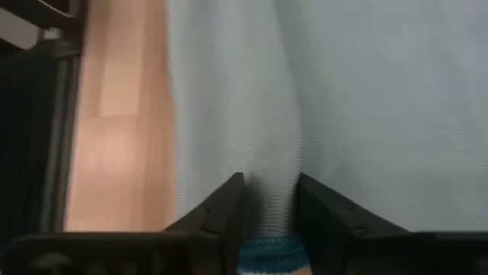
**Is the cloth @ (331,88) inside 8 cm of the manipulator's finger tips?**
yes

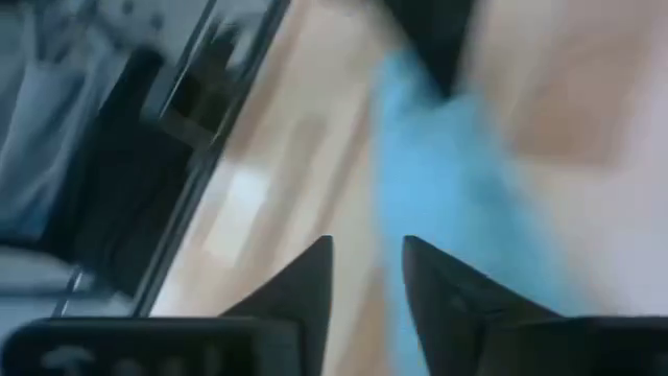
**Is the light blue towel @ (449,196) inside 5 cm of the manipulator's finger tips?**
no

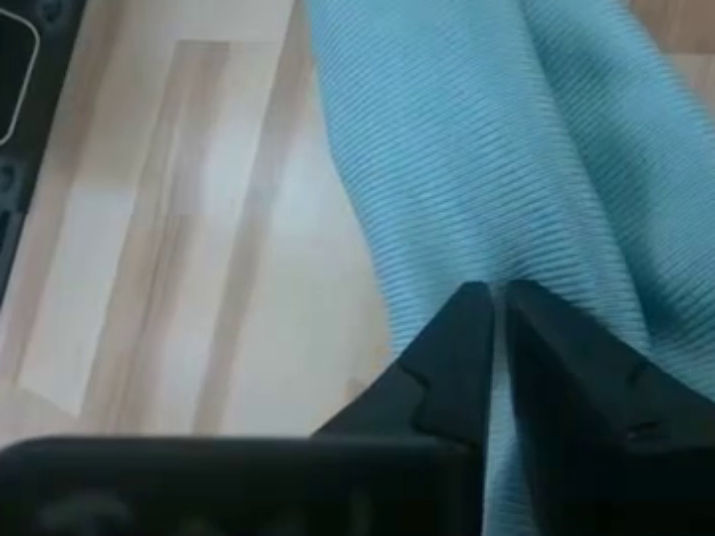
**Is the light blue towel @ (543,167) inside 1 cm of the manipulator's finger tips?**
no

